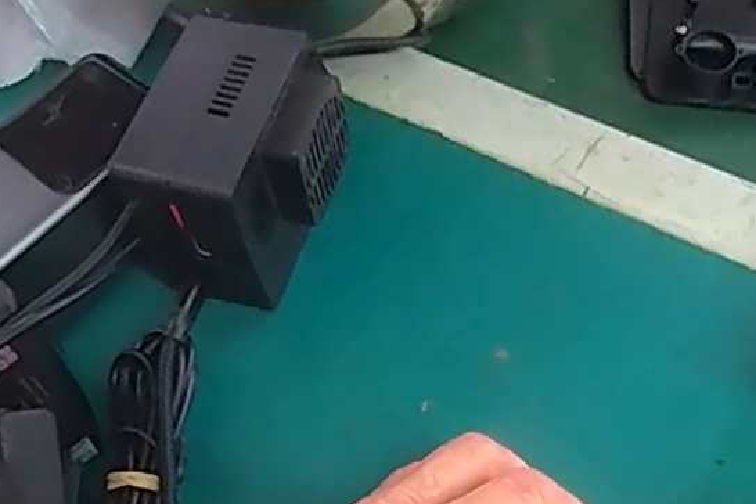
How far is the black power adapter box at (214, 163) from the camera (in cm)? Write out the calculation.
Edge pixels: (299, 32), (170, 284)
Physical size ≈ 10.3 cm
Apparent size = √((299 - 170)² + (284 - 32)²) = 283 px
Focal length ≈ 800 px
Depth = focal length · physical size / apparent size = 800 · 10.3 / 283 = 29.1 cm
